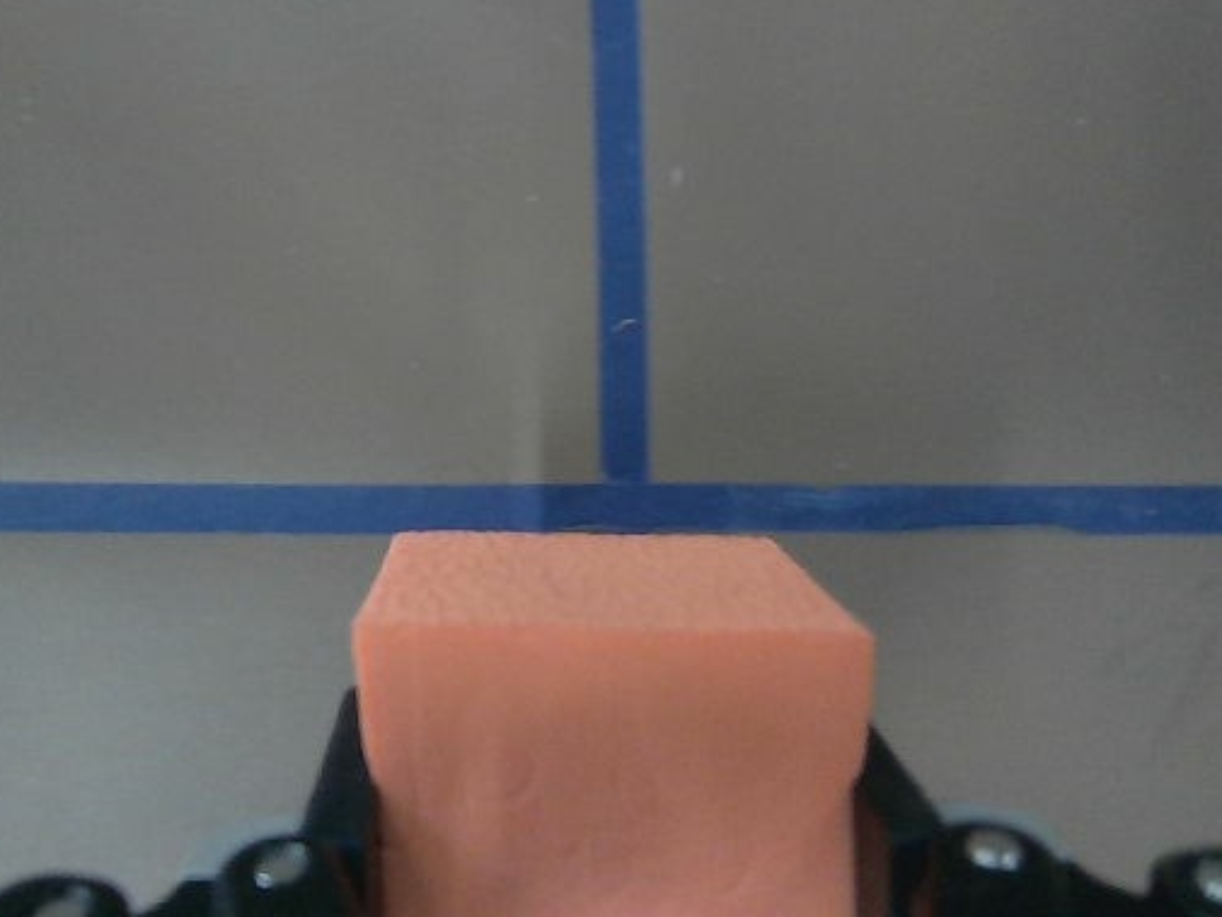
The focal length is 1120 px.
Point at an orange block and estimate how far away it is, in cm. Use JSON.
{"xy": [615, 724], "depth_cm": 11.9}
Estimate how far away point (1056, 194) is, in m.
0.22
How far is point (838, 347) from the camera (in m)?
0.22
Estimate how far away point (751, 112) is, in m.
0.23
